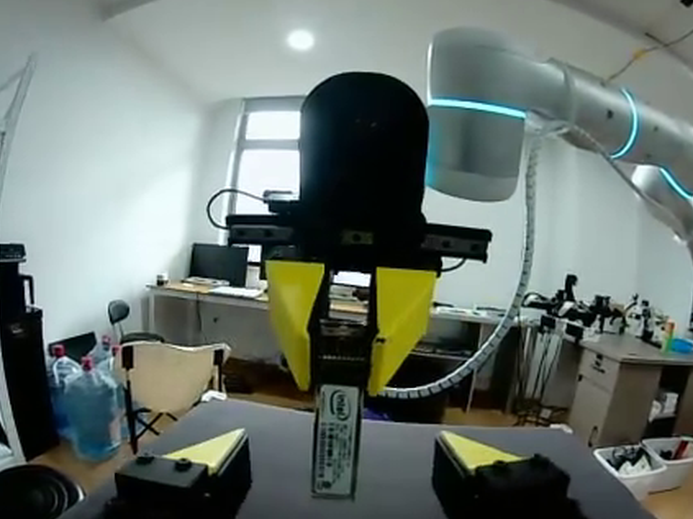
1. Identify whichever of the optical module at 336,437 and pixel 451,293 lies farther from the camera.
pixel 451,293
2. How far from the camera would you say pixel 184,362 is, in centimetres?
about 117.6 centimetres
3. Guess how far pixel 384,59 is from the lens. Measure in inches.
about 90.9 inches
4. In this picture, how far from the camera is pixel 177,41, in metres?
about 1.994 metres
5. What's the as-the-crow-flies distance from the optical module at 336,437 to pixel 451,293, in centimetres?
about 284.4 centimetres
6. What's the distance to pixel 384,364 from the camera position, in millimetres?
about 95 millimetres
